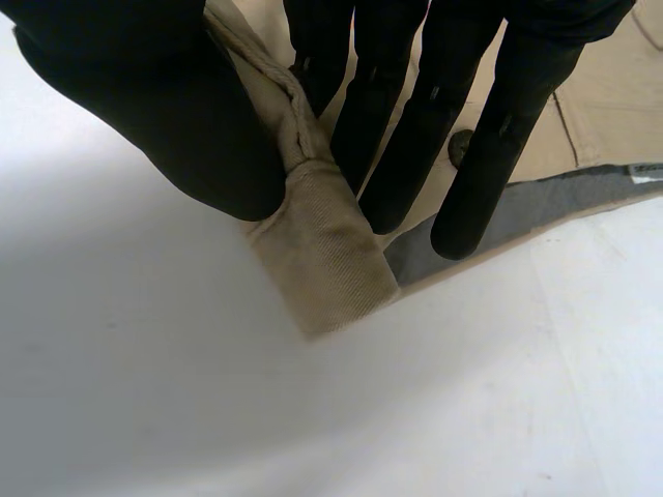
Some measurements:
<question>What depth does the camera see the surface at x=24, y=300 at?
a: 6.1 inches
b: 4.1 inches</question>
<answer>a</answer>
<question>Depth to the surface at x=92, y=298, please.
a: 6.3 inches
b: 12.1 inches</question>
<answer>a</answer>
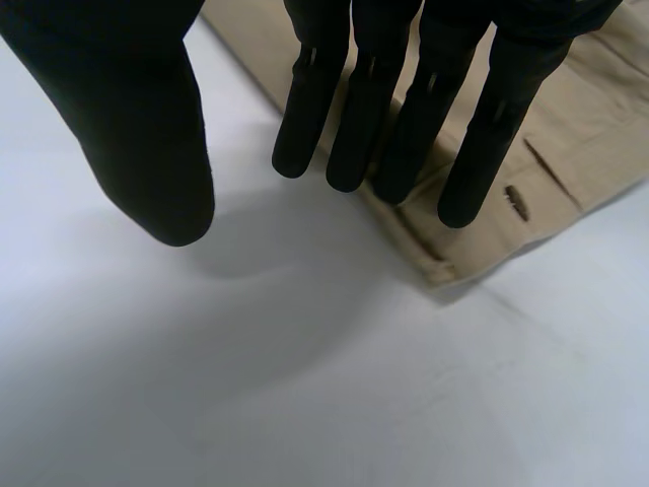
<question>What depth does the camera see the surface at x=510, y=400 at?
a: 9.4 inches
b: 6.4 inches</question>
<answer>b</answer>
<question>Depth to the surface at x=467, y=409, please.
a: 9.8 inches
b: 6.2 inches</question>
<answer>b</answer>
